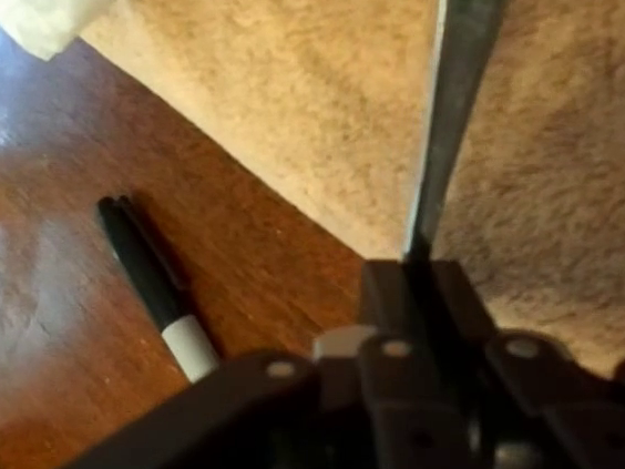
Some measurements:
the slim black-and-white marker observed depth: 10.2 inches.
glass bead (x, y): Not in this picture.
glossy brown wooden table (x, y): x=23, y=261
